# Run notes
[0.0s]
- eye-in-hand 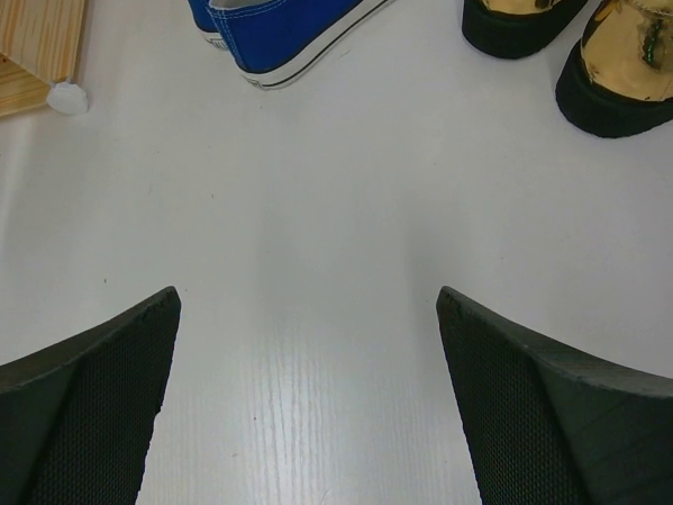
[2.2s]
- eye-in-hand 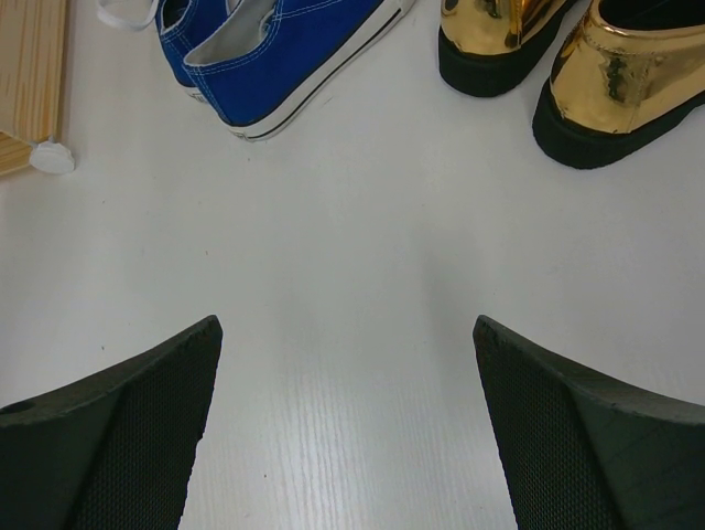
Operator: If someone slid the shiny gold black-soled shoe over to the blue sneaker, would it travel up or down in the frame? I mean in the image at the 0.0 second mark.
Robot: Up.
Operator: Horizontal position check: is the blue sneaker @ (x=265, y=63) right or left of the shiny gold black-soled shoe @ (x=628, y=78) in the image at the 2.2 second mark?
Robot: Left.
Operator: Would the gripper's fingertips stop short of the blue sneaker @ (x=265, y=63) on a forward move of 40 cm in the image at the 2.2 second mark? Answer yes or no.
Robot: No.
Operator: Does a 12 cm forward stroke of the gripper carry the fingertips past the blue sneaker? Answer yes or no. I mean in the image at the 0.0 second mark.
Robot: No.
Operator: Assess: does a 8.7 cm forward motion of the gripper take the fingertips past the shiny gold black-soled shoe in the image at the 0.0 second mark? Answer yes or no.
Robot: No.
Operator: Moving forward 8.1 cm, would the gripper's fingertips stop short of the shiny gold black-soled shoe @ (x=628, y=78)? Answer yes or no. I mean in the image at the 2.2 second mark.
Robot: Yes.
